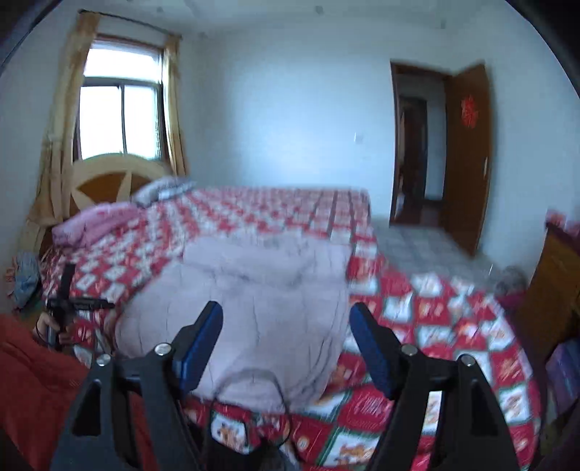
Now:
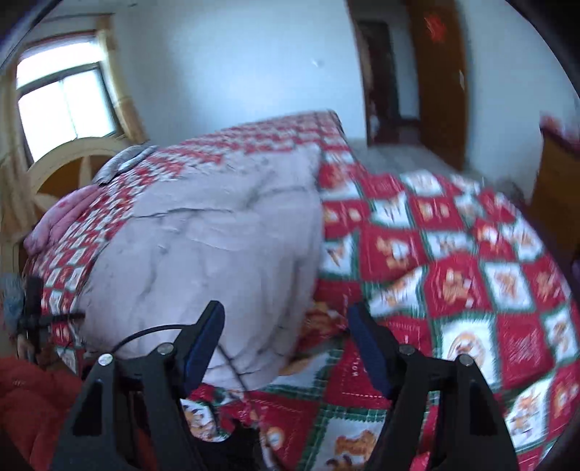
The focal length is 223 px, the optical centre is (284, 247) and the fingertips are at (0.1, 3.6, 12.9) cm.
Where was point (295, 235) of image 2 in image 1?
[329, 318]
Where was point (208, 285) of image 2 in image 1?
[263, 342]
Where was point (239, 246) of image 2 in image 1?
[285, 317]
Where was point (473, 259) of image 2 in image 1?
[449, 349]
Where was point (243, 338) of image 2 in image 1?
[292, 380]
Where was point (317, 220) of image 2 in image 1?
[345, 310]
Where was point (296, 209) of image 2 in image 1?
[331, 299]
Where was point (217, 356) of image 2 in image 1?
[273, 389]
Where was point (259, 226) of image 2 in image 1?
[301, 306]
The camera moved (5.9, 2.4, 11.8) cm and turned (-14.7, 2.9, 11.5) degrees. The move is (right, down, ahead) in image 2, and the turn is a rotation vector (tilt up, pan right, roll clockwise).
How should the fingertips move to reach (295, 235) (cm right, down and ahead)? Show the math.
In image 1: (329, 318)
Lens distortion: too large to triangulate
Depth by eye: about 26.0 cm
Right of the camera = (x - centre x) * depth / focal length = (295 - 284) * 26.0 / 223 = 1.3 cm
Down from the camera = (y - centre y) * depth / focal length = (235 - 247) * 26.0 / 223 = -1.4 cm
From the fingertips = (right, down, depth) - fingertips = (1.3, -1.4, 26.0) - (0.1, 3.6, 12.9) = (1.2, -5.0, 13.1) cm
If I closed now, would that point be between the fingertips? no
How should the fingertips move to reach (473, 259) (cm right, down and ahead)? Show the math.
In image 1: (449, 349)
Lens distortion: too large to triangulate
Depth by eye: about 18.5 cm
Right of the camera: about 21.6 cm
Down from the camera: about 1.4 cm
From the fingertips = (right, down, depth) - fingertips = (21.6, 1.4, 18.5) - (0.1, 3.6, 12.9) = (21.5, -2.2, 5.6) cm
If I closed now, would that point be between the fingertips? no
